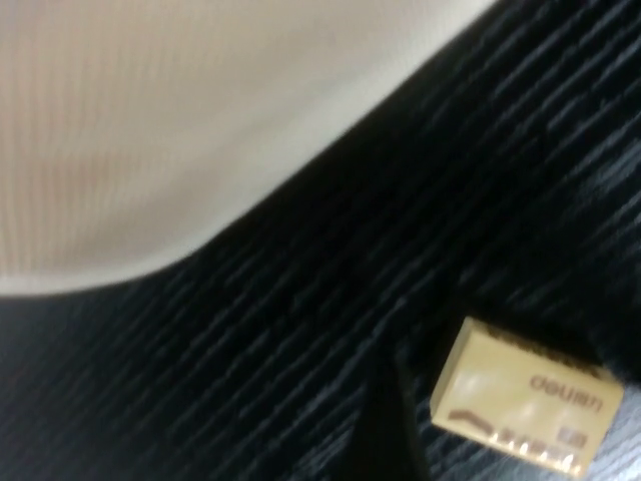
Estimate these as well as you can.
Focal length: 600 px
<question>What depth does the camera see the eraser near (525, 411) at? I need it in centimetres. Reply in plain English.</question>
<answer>Along the camera's viewing axis, the eraser near (525, 411) is 12.1cm out.</answer>
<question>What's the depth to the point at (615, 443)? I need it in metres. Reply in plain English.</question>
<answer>Along the camera's viewing axis, the point at (615, 443) is 0.131m out.</answer>
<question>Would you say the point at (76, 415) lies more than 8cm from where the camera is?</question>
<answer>Yes.</answer>
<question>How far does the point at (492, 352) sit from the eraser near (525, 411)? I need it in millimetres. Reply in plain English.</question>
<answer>From the eraser near (525, 411) to the point at (492, 352) it is 14mm.</answer>
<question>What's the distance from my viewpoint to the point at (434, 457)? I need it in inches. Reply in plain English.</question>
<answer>The point at (434, 457) lies at roughly 5.5in from the camera.</answer>
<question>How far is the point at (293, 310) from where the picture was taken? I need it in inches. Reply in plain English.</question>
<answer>Seen from the camera, the point at (293, 310) lies at a depth of 5.4in.</answer>
